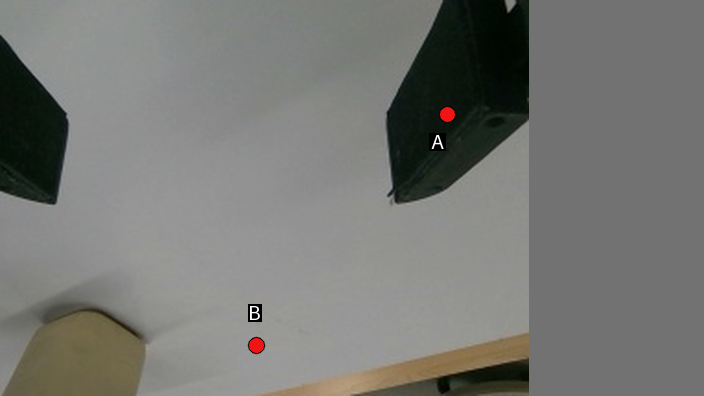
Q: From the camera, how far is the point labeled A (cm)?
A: Around 7.0 cm.
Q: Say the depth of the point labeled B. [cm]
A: Around 37.7 cm.
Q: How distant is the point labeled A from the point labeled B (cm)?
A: Around 34.6 cm.
